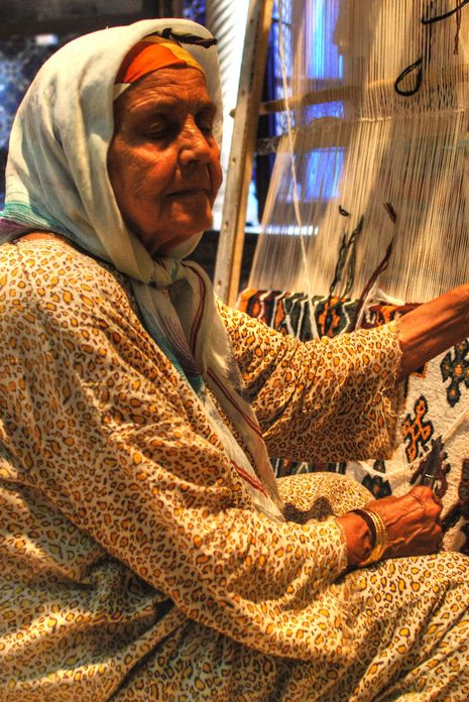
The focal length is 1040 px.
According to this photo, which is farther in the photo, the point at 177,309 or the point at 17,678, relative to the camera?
the point at 177,309

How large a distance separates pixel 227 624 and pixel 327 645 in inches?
5.5

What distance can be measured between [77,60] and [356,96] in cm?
95

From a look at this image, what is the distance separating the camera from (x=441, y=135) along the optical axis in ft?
6.46

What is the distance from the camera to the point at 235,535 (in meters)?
1.35

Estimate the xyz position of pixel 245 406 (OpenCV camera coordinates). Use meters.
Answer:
(0.02, 0.09, 1.67)

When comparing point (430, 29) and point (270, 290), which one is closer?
point (430, 29)

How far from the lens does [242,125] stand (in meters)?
2.59

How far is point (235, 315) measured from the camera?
5.99 ft

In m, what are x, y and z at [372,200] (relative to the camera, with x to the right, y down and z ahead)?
(0.29, -0.32, 2.17)

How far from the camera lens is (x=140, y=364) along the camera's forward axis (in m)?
1.37

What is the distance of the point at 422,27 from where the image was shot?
200 centimetres

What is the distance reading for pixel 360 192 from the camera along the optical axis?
2.20m

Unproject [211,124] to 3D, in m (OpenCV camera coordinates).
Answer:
(-0.04, -0.34, 1.56)

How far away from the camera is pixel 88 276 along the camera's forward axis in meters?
1.36

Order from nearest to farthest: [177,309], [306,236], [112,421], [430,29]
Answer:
[112,421] → [177,309] → [430,29] → [306,236]

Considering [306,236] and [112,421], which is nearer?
[112,421]

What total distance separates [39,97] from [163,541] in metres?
0.63

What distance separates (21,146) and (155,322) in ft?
1.05

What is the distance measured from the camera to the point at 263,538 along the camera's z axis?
53.9 inches

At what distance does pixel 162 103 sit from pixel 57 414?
1.50 ft

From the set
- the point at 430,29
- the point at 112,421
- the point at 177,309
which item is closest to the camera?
the point at 112,421

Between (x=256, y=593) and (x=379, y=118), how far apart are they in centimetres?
116
